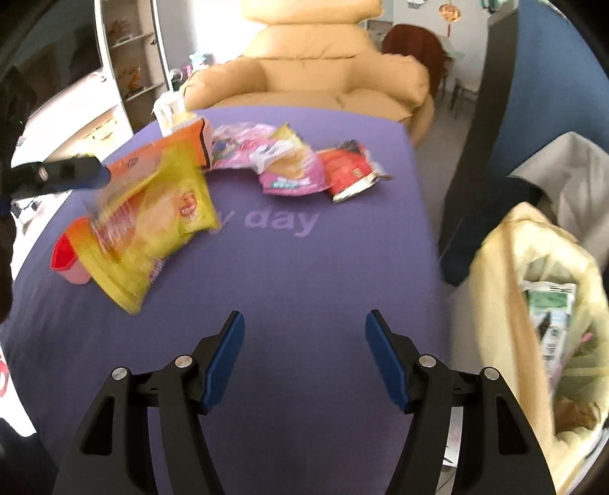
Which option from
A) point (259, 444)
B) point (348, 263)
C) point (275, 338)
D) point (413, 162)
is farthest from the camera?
point (413, 162)

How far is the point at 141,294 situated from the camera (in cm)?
14.8

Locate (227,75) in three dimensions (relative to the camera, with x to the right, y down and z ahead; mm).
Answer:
(-234, -542, 528)

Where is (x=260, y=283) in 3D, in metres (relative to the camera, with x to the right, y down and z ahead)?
(-0.031, 0.018, 0.159)

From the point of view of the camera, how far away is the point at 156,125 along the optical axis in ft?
1.248

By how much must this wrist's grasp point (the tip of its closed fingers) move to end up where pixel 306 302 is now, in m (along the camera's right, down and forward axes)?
(0.000, -0.007, 0.022)

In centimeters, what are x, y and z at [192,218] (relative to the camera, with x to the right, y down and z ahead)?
(-8.5, -2.8, 16.2)

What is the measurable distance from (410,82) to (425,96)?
0.051 meters

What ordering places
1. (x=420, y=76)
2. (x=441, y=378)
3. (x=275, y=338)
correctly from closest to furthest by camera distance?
(x=441, y=378) → (x=275, y=338) → (x=420, y=76)

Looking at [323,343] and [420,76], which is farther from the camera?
[420,76]

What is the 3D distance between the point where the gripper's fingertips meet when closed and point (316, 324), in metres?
0.015

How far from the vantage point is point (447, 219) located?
77.3 centimetres

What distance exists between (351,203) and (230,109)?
1.119ft

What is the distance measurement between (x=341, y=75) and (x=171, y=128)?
729 millimetres

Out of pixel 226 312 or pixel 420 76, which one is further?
pixel 420 76

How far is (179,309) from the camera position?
5.72 inches

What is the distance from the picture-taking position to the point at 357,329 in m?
0.139

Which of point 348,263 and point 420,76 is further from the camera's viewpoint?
point 420,76

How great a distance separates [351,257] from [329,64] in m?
0.920

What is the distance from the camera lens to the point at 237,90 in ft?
1.917

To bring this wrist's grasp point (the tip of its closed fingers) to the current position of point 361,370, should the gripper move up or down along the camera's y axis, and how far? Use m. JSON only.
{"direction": "down", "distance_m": 0.031}

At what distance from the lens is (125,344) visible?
12.6 centimetres

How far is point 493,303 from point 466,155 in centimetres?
83.1

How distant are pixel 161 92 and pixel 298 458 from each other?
2.167m

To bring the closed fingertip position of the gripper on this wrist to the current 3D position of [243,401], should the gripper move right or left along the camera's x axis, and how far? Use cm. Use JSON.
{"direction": "left", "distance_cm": 3.6}

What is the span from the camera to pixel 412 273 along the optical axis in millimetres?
162

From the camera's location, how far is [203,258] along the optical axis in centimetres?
17.1
